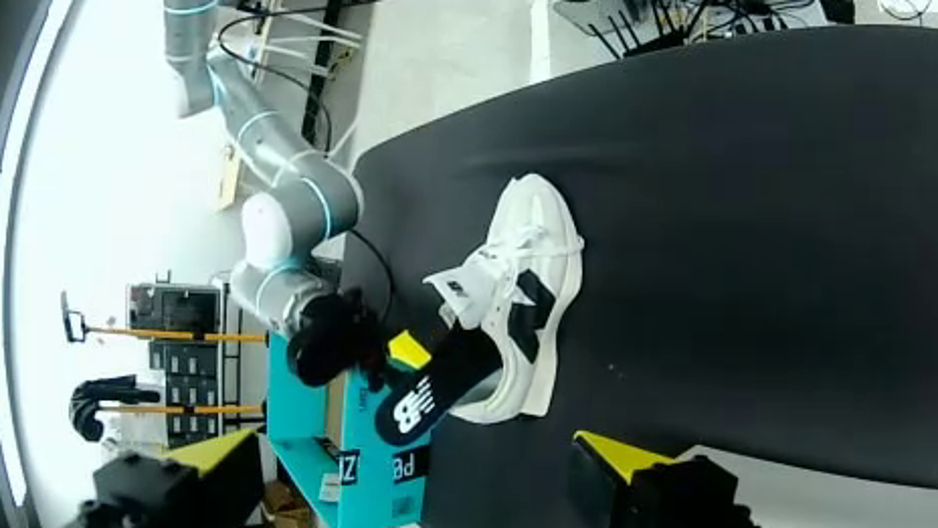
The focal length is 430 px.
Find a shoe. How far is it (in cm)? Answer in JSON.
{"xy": [514, 288], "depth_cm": 42.9}
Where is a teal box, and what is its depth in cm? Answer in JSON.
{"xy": [322, 431], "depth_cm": 98.2}
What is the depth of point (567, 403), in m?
0.455
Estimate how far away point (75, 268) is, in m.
2.467
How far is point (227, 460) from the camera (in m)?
0.085
